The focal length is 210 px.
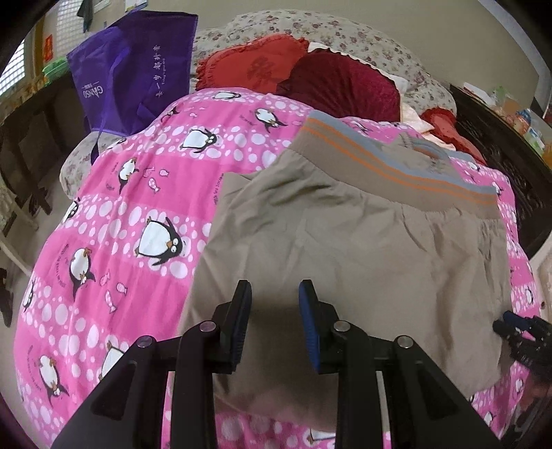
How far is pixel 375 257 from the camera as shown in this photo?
0.168 metres

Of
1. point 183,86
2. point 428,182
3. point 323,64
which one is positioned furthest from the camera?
point 323,64

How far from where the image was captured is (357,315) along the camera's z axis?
139 millimetres

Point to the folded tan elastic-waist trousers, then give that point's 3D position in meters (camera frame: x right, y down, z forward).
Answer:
[345,249], at (0.058, 0.015, 0.171)

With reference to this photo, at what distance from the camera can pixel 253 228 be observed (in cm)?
17.1

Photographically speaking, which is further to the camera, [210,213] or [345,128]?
[210,213]

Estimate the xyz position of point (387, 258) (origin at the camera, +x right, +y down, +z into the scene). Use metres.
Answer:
(0.097, 0.023, 0.167)

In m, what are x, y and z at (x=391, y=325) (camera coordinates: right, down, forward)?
(0.088, 0.072, 0.134)

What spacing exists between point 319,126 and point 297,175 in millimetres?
53

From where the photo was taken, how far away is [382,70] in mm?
590

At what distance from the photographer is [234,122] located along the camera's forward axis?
0.263m

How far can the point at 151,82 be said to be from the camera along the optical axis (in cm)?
34.3

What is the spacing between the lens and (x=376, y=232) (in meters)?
0.178

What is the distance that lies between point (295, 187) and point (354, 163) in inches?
2.48

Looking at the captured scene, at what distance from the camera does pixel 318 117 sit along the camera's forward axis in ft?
0.580

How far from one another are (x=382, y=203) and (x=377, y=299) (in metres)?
0.096

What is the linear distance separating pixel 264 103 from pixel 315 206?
219 millimetres

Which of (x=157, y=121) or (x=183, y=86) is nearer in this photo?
(x=157, y=121)
